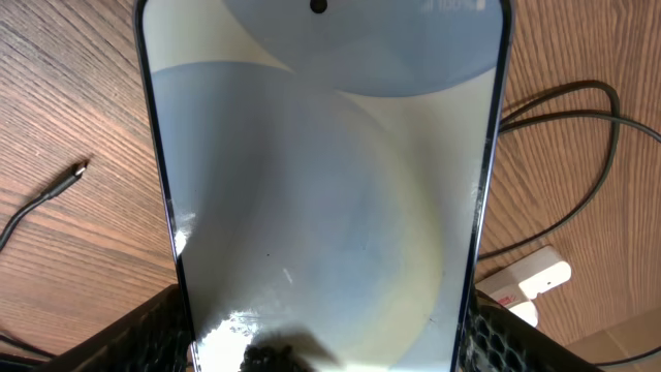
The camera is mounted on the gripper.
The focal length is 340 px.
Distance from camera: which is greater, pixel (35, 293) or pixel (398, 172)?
pixel (35, 293)
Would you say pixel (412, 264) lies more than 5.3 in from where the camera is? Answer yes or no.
no
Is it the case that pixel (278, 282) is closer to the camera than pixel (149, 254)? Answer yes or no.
yes
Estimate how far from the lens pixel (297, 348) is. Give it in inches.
3
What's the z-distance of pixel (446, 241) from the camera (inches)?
3
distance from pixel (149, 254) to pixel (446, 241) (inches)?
10
